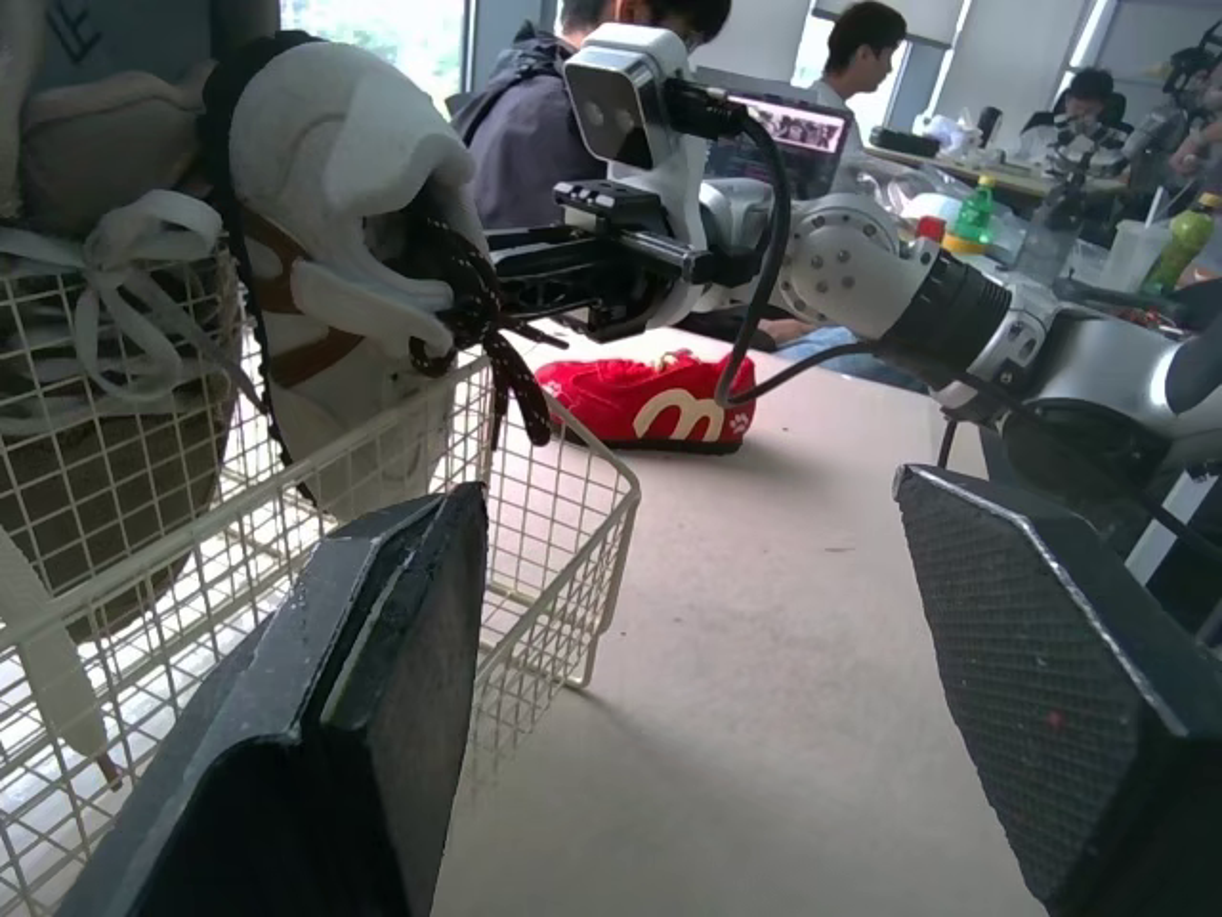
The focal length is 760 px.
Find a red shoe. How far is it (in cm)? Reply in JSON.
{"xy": [638, 405], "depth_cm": 50.6}
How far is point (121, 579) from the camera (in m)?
0.153
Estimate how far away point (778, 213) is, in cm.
29.5
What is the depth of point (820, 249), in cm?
31.8
